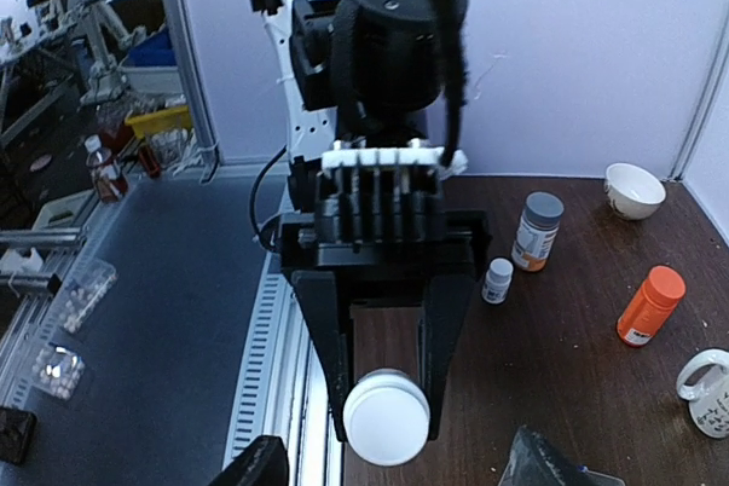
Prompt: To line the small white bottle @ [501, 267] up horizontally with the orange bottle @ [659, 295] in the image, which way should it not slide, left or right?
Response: Left.

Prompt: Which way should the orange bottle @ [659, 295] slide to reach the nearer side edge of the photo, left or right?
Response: Right.

